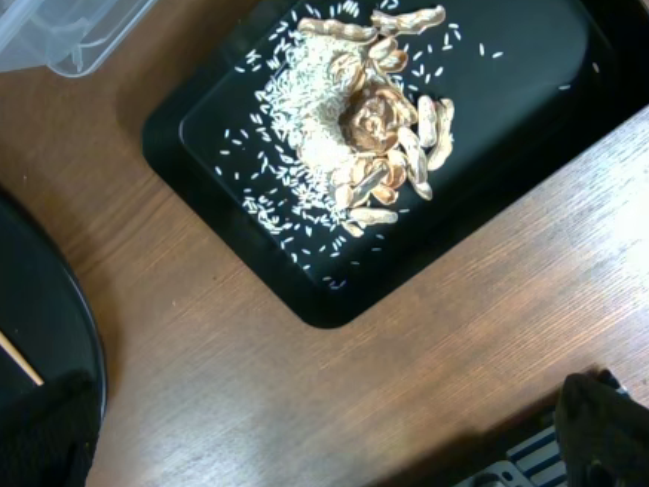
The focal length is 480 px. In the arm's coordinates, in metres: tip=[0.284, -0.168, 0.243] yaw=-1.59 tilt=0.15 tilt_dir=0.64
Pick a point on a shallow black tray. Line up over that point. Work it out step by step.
Shallow black tray: pixel (553, 11)
Where the gripper would land: (359, 161)
Gap right in the image: about 0.114 m
Gap up in the image: about 0.093 m
Image right, in the arm's axes = (cos(yaw), sin(yaw)) = (cos(-1.59), sin(-1.59)) = (-0.019, -1.000)
Image up, in the arm's axes = (-sin(yaw), cos(yaw)) = (1.000, -0.019)
Move = gap right * image right + gap up * image up = 0.114 * (-0.019, -1.000) + 0.093 * (1.000, -0.019) = (0.091, -0.116) m
New position = tip + move = (0.284, -0.168) + (0.091, -0.116) = (0.375, -0.284) m
Length of the move = sqrt(0.091^2 + (-0.116)^2) = 0.147 m
Already lined up (within 0.02 m)? 0.147 >= 0.02, so no
